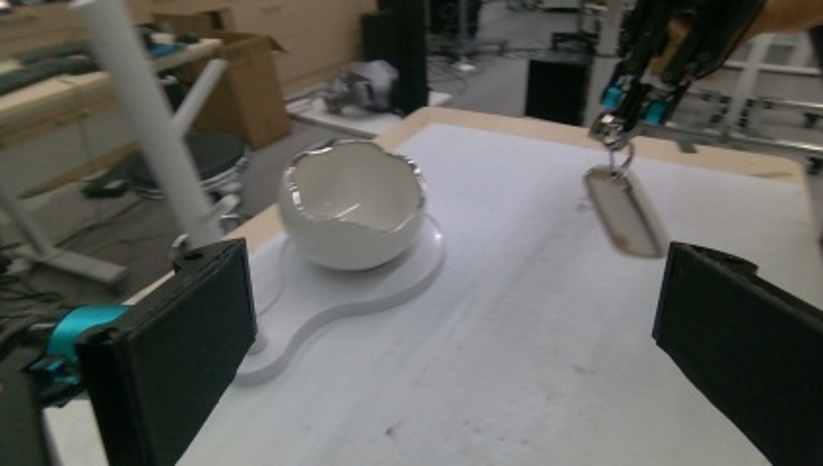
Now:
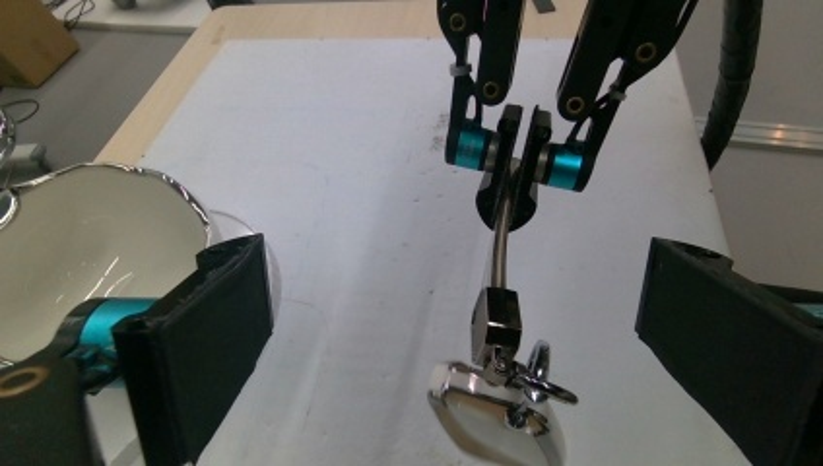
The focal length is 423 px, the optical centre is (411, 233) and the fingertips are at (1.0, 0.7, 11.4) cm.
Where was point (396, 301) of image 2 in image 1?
[529, 288]
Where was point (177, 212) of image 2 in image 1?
[404, 182]
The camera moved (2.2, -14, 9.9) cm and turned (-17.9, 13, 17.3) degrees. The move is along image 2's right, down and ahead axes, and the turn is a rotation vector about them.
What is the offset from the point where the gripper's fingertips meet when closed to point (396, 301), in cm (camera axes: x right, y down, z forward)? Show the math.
Same point in image 1: (529, 288)
Lens distortion: small
With the camera's turn undone = (529, 288) rotated by (17.9, -13, -17.3) degrees = (423, 134)
Shift in y = 134 − 301 = -167 px
Pixels from centre = 134 − 233 = -99 px
Depth = (focal length × move down − pixels from centre × move ahead) / shift = (423 × (-14) − (-99) × 9.9) / (-167) = (-5922 − (-980.1)) / (-167) = -4941.9 / (-167) = 29.6 cm
Right of the camera = (x − centre x) × depth / focal length = (396 − 411) × 29.6 / 423 = -1.0 cm
Down from the camera = (y − centre y) × depth / focal length = (301 − 233) × 29.6 / 423 = 4.8 cm
Offset = (right, down, depth) − fingertips = (-1.0, 4.8, 29.6) − (1.0, 0.7, 11.4) = (-2.0, 4.1, 18.2) cm
Between the fingers? no
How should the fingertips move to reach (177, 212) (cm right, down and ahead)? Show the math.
Same point in image 1: (404, 182)
Lens distortion: small
With the camera's turn undone = (404, 182) rotated by (17.9, -13, -17.3) degrees = (262, 56)
Shift in y = 56 − 212 = -156 px
Pixels from centre = 56 − 233 = -177 px
Depth = (focal length × move down − pixels from centre × move ahead) / shift = (423 × (-14) − (-177) × 9.9) / (-156) = (-5922 − (-1752.3)) / (-156) = -4169.7 / (-156) = 26.7 cm
Right of the camera = (x − centre x) × depth / focal length = (177 − 411) × 26.7 / 423 = -14.8 cm
Down from the camera = (y − centre y) × depth / focal length = (212 − 233) × 26.7 / 423 = -1.3 cm
Offset = (right, down, depth) − fingertips = (-14.8, -1.3, 26.7) − (1.0, 0.7, 11.4) = (-15.8, -2.0, 15.3) cm
Between the fingers? no
